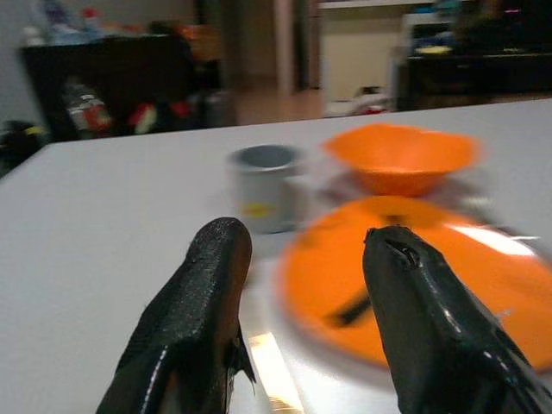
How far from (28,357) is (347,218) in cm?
30.8

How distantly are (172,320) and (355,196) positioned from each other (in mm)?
419

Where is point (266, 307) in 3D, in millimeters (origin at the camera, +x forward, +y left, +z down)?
(286, 11, 82)

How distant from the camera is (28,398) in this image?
0.238m

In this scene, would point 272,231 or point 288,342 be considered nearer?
point 288,342

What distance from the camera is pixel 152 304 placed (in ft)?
0.215

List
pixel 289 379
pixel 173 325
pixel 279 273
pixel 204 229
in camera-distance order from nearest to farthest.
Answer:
pixel 173 325, pixel 204 229, pixel 289 379, pixel 279 273

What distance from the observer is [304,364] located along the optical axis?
0.243 meters

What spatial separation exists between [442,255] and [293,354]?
0.651 feet

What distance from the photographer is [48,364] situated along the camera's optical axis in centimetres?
26.0

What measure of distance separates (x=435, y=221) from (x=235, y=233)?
0.339 metres

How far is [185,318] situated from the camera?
0.061 m

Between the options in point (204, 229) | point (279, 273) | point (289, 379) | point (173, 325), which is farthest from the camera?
point (279, 273)

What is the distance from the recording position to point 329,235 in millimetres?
359

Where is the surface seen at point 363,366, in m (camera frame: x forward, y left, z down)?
(0.238, -0.058, 0.109)

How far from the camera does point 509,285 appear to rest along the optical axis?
0.975ft

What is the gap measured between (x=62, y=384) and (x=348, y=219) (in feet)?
0.950

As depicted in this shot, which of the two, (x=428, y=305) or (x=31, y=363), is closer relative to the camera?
(x=428, y=305)

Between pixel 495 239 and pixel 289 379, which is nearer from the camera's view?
pixel 289 379

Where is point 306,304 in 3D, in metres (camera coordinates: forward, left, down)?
(0.274, -0.021, 0.076)

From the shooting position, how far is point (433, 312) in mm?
63

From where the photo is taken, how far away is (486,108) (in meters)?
0.880

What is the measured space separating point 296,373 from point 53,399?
0.165 m
